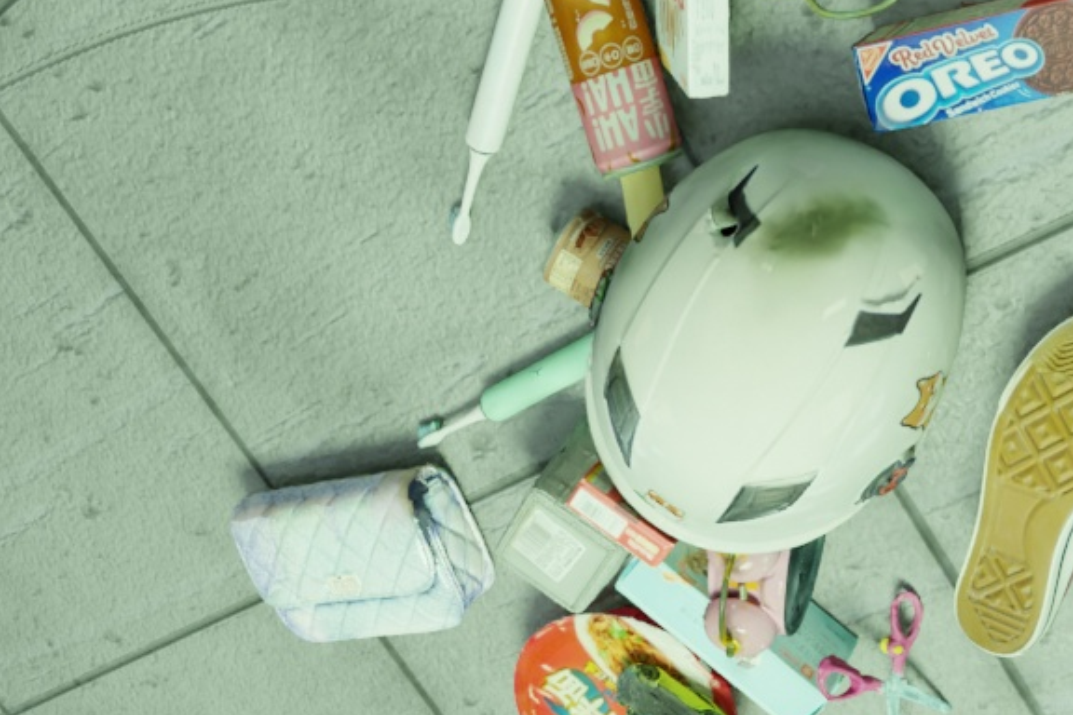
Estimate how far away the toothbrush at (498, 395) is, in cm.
125.6
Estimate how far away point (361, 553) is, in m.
1.329
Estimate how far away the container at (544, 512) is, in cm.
123.3
